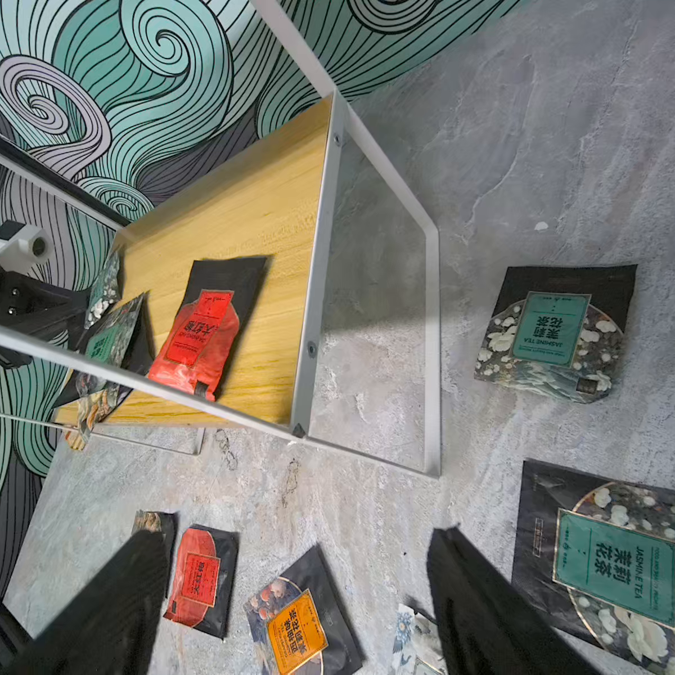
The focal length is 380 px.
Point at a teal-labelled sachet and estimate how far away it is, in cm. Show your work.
Location: (554, 332)
Edge pixels: (540, 362), (559, 293)
Size in the image = √((559 - 540)² + (362 - 293)²) = 72 px
Actual size ≈ 4.7 cm
Distance = focal length × actual size / size in the image = 380 × 4.7 / 72 = 24.8 cm
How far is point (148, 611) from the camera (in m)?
0.09
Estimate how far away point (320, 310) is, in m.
0.19
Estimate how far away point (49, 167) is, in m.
0.77
